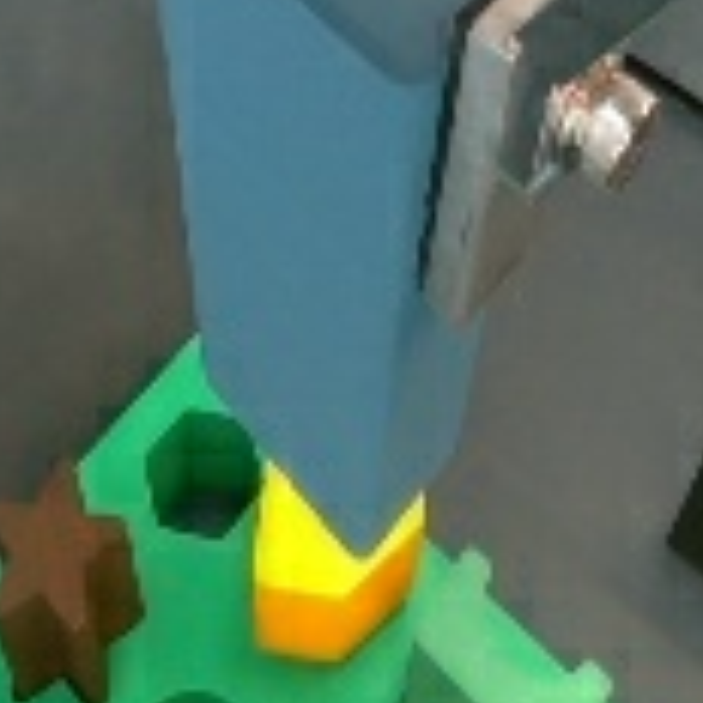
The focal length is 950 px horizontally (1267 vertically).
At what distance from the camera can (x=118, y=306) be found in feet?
1.50

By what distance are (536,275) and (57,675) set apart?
310mm

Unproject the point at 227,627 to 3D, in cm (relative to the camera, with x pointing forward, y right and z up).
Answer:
(37.8, -5.0, -8.2)

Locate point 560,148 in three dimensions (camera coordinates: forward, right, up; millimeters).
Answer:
(116, 25, 18)

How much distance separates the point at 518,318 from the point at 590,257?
58 millimetres

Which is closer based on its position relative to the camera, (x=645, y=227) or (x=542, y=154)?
(x=542, y=154)

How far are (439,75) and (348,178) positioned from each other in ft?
0.07

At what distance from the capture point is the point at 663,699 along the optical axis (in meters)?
0.43

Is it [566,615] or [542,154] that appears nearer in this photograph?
[542,154]

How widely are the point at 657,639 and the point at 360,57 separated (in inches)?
14.76

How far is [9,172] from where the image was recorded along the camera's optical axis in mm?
423

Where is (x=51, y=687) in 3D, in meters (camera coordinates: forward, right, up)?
(0.361, -0.116, -0.098)

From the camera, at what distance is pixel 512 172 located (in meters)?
0.12

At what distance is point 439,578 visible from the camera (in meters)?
0.39

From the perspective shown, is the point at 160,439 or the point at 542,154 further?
the point at 160,439

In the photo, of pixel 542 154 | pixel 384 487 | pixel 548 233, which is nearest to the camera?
pixel 542 154

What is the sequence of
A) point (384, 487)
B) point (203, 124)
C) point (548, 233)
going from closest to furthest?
point (203, 124) → point (384, 487) → point (548, 233)

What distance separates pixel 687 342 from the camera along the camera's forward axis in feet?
1.73

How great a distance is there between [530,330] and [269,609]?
0.23m

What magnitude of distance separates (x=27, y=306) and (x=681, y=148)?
400mm

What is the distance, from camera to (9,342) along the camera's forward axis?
1.393 feet

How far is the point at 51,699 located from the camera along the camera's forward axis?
0.36 meters

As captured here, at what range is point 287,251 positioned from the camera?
15.4cm
